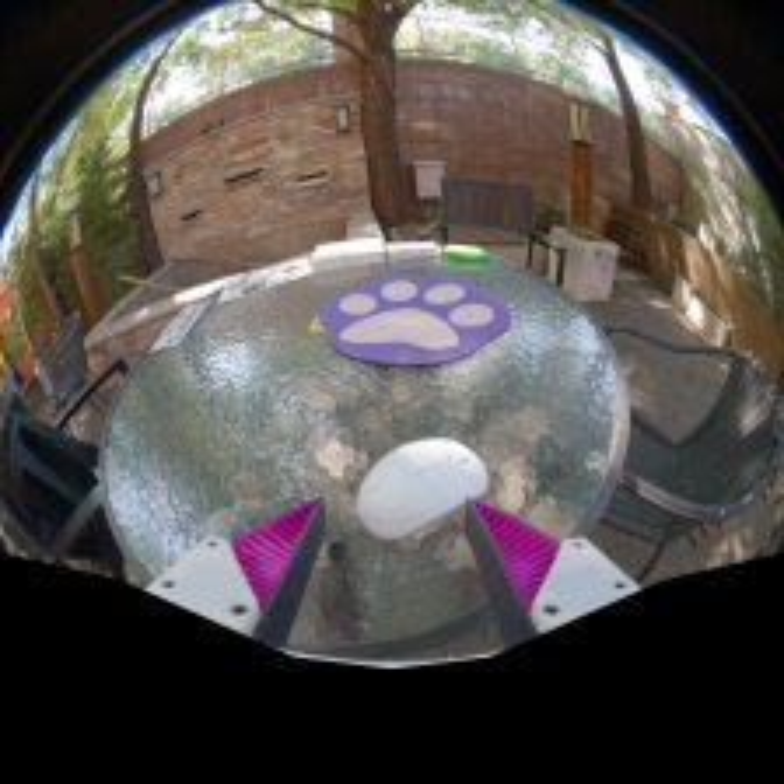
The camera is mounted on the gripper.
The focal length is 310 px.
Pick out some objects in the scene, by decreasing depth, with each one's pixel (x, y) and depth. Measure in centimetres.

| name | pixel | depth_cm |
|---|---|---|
| white box | [428, 176] | 264.2 |
| white planter box | [589, 271] | 181.2 |
| black patio chair | [474, 204] | 128.4 |
| white box | [348, 253] | 57.9 |
| purple paw mat | [397, 316] | 41.2 |

